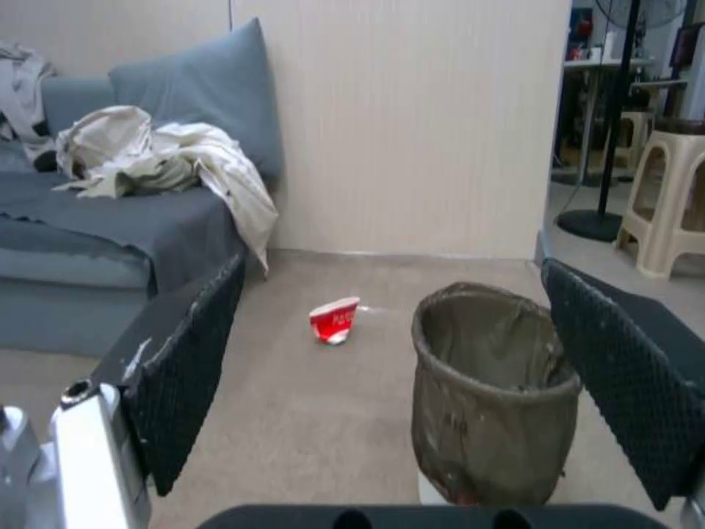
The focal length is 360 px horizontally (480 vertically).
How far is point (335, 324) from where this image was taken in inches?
38.71

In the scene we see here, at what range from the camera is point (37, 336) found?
0.914 m

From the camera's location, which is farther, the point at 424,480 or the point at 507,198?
the point at 507,198

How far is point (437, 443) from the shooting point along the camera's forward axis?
0.495 m

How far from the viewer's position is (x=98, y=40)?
1420 mm

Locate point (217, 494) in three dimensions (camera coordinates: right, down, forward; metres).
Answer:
(-0.226, 0.281, 0.597)

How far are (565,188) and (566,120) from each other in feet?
4.143

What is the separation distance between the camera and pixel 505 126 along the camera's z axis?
4.520 ft

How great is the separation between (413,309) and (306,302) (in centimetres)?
34.7

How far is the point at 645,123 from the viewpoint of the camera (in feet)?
10.578

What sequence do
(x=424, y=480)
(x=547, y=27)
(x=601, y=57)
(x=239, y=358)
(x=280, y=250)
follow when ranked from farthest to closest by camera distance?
(x=601, y=57), (x=280, y=250), (x=547, y=27), (x=239, y=358), (x=424, y=480)

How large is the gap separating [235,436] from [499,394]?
0.515 m

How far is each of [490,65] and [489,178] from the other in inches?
12.44

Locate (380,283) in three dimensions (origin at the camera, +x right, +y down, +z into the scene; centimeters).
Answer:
(10.1, 4.0, 131.8)

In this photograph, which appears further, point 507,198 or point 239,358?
point 507,198

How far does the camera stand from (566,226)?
6.017ft

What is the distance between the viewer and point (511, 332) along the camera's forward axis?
1.995 feet

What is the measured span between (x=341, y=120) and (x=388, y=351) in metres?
0.770

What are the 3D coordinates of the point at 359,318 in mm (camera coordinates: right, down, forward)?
(20, 115, 1107)

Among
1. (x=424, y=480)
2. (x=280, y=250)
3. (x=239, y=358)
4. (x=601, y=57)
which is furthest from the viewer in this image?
(x=601, y=57)

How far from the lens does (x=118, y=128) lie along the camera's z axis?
47.64 inches

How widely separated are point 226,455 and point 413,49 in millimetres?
1190

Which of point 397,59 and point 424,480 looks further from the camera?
point 397,59
